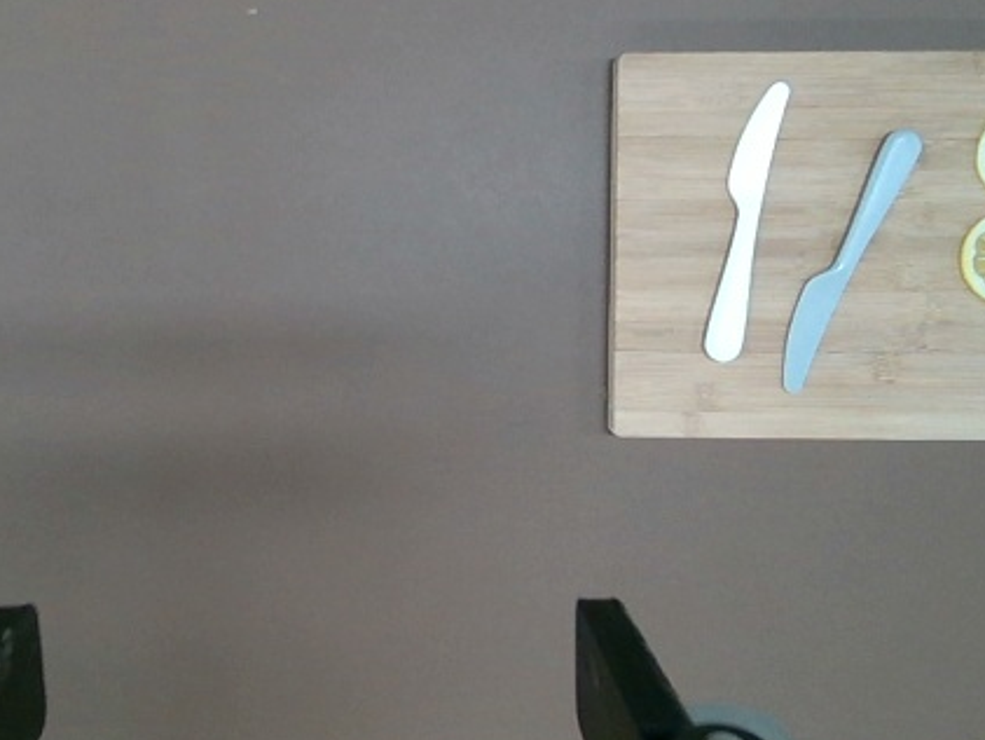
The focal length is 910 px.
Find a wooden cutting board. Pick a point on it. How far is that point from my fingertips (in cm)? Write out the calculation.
Where the fingertips would meet: pixel (308, 617), depth ≈ 16.4 cm
Wooden cutting board: pixel (920, 359), depth ≈ 55.6 cm
Ahead = object depth − fingertip depth = 55.6 − 16.4 = 39.2 cm
Right of the fingertips ≈ 35.2 cm
Down from the fingertips ≈ -1.5 cm
Total distance = √(ahead² + right² + down²) = √(39.2² + 35.2² + (-1.5)²) = 52.7 cm
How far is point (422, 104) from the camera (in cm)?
57.6
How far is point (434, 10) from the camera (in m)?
0.57
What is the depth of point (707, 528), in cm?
57.9
